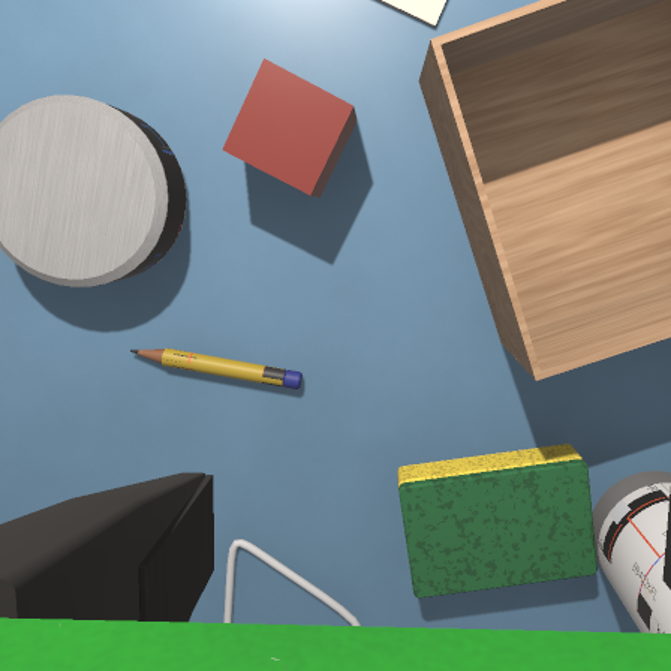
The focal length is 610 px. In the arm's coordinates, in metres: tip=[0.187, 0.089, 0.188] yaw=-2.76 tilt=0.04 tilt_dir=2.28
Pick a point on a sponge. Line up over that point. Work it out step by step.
Sponge: pixel (498, 520)
Spot straight below the gripper: (400, 315)
Offset right in the picture ≈ 0.050 m
Offset up in the picture ≈ -0.099 m
Picture right, in the arm's axes = (cos(yaw), sin(yaw)) = (cos(-2.76), sin(-2.76)) = (-0.928, -0.372)
Picture up, in the arm's axes = (-sin(yaw), cos(yaw)) = (0.372, -0.928)
Move = offset right * picture right + offset up * picture up = 0.050 * (-0.928, -0.372) + (-0.099) * (0.372, -0.928) = (-0.083, 0.073) m
New position = tip + move = (0.187, 0.089) + (-0.083, 0.073) = (0.104, 0.162) m
Length of the move = sqrt((-0.083)^2 + 0.073^2) = 0.111 m
Already lined up (within 0.02 m)? 0.111 >= 0.02, so no
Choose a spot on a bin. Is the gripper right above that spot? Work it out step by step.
Bin: pixel (655, 149)
Spot straight below the gripper: (400, 315)
Offset right in the picture ≈ 0.123 m
Offset up in the picture ≈ 0.086 m
Picture right, in the arm's axes = (cos(yaw), sin(yaw)) = (cos(-2.76), sin(-2.76)) = (-0.928, -0.372)
Picture up, in the arm's axes = (-sin(yaw), cos(yaw)) = (0.372, -0.928)
Move = offset right * picture right + offset up * picture up = 0.123 * (-0.928, -0.372) + 0.086 * (0.372, -0.928) = (-0.082, -0.126) m
New position = tip + move = (0.187, 0.089) + (-0.082, -0.126) = (0.105, -0.037) m
Length of the move = sqrt((-0.082)^2 + (-0.126)^2) = 0.150 m
Lined up (within 0.02 m)? 0.150 >= 0.02, so no
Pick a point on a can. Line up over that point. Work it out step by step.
Can: pixel (80, 190)
Spot straight below the gripper: (400, 315)
Offset right in the picture ≈ -0.145 m
Offset up in the picture ≈ 0.058 m
Picture right, in the arm's axes = (cos(yaw), sin(yaw)) = (cos(-2.76), sin(-2.76)) = (-0.928, -0.372)
Picture up, in the arm's axes = (-sin(yaw), cos(yaw)) = (0.372, -0.928)
Move = offset right * picture right + offset up * picture up = -0.145 * (-0.928, -0.372) + 0.058 * (0.372, -0.928) = (0.156, 0.000) m
New position = tip + move = (0.187, 0.089) + (0.156, 0.000) = (0.343, 0.089) m
Length of the move = sqrt(0.156^2 + 0.000^2) = 0.156 m
Already lined up (within 0.02 m)? 0.156 >= 0.02, so no
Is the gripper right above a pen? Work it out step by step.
Pen: pixel (223, 367)
Spot straight below the gripper: (400, 315)
Offset right in the picture ≈ -0.090 m
Offset up in the picture ≈ -0.028 m
Picture right, in the arm's axes = (cos(yaw), sin(yaw)) = (cos(-2.76), sin(-2.76)) = (-0.928, -0.372)
Picture up, in the arm's axes = (-sin(yaw), cos(yaw)) = (0.372, -0.928)
Move = offset right * picture right + offset up * picture up = -0.090 * (-0.928, -0.372) + (-0.028) * (0.372, -0.928) = (0.073, 0.059) m
New position = tip + move = (0.187, 0.089) + (0.073, 0.059) = (0.260, 0.148) m
Length of the move = sqrt(0.073^2 + 0.059^2) = 0.094 m
Lined up (within 0.02 m)? 0.094 >= 0.02, so no
